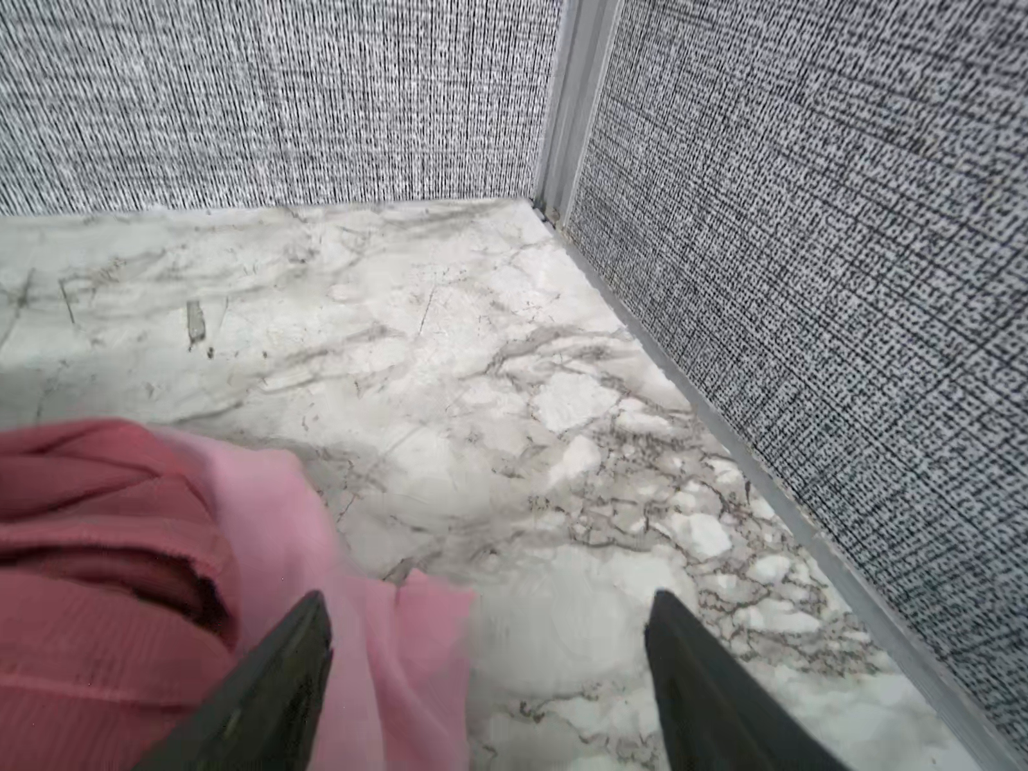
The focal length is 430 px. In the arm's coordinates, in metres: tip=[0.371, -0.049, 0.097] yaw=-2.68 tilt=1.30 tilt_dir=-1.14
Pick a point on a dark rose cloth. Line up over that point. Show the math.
Dark rose cloth: at (27, 534)
Spot straight below the gripper: (462, 711)
Gap right in the picture: about -0.101 m
Gap up in the picture: about 0.012 m
Picture right, in the arm's axes = (cos(yaw), sin(yaw)) = (cos(-2.68), sin(-2.68)) = (-0.895, -0.445)
Picture up, in the arm's axes = (-sin(yaw), cos(yaw)) = (0.445, -0.895)
Move = gap right * picture right + gap up * picture up = -0.101 * (-0.895, -0.445) + 0.012 * (0.445, -0.895) = (0.096, 0.034) m
Target = tip + move = (0.371, -0.049) + (0.096, 0.034) = (0.467, -0.015) m
Distance to move = sqrt(0.096^2 + 0.034^2) = 0.102 m
Lined up already (within 0.02 m)? 0.102 >= 0.02, so no
